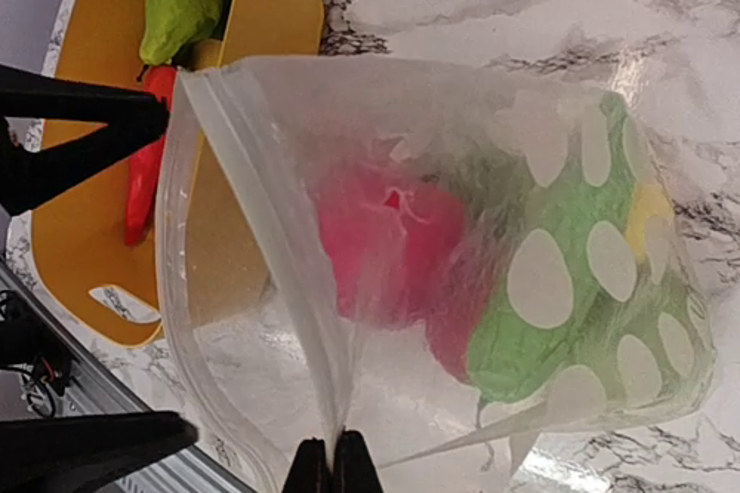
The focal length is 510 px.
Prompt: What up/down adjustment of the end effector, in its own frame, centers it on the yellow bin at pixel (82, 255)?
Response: 14.3 centimeters down

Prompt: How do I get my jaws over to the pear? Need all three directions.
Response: 10.8 centimeters to the left / 6.4 centimeters up / 36.8 centimeters forward

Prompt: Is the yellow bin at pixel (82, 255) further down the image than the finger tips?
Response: no

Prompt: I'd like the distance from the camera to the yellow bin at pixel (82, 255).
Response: roughly 42.6 centimeters

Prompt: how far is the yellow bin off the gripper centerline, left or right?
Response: 20.9 centimeters to the left

